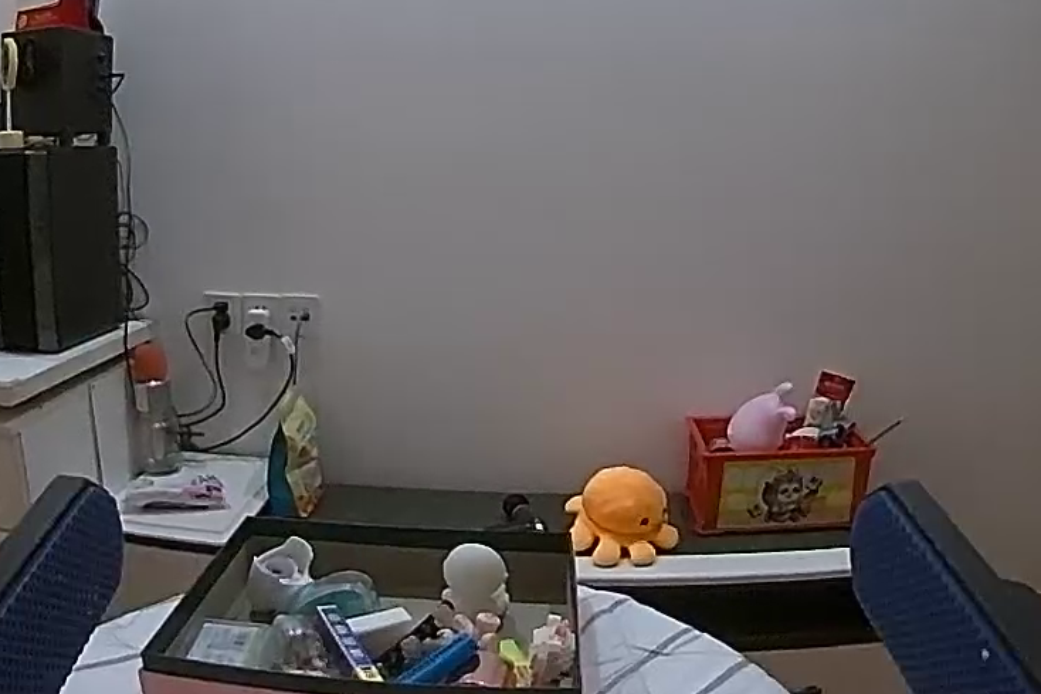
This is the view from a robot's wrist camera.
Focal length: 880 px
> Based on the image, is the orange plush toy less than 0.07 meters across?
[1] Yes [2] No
2
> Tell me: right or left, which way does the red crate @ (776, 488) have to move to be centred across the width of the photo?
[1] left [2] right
1
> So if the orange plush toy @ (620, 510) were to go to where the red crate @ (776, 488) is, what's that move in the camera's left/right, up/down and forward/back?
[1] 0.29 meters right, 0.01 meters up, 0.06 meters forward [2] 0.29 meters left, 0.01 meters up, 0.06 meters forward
1
